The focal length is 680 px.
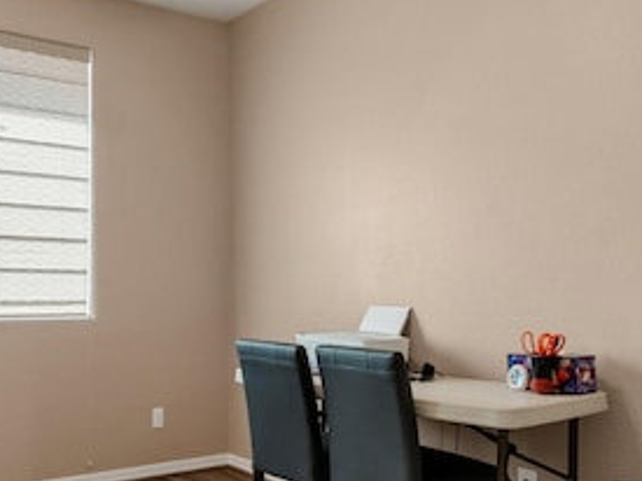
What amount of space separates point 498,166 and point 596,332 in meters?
0.74

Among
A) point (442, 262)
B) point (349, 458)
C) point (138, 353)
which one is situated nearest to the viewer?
point (349, 458)

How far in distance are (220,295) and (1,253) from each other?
4.62ft

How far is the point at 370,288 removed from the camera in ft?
11.2

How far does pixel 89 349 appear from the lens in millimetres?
3532

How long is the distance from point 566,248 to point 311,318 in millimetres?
1363

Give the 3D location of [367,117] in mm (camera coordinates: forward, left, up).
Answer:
(3476, -189, 584)

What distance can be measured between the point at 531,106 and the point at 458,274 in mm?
705

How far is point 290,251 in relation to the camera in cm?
385

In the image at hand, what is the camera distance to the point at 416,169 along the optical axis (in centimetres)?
326

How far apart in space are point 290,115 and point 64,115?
126 cm

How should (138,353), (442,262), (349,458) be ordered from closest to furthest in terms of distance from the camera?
(349,458)
(442,262)
(138,353)

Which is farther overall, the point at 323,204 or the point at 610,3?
the point at 323,204

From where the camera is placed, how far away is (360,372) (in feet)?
7.49

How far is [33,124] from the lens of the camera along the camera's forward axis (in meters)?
3.44

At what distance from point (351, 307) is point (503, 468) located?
4.42 feet

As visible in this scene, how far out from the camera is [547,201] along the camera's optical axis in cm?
281

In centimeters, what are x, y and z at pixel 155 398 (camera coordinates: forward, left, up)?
(380, 97, -92)

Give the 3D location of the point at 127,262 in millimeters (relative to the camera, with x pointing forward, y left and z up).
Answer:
(3741, 1112, -124)

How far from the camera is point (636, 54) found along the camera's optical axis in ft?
8.64

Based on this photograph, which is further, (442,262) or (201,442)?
(201,442)

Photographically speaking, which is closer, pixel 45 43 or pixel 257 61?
pixel 45 43

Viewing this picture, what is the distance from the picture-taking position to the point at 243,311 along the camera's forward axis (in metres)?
4.13
